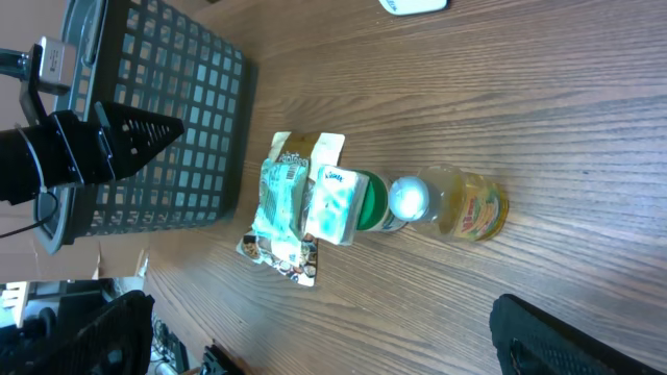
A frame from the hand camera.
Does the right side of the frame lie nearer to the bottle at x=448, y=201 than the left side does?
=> Yes.
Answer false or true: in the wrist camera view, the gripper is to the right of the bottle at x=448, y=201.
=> False.
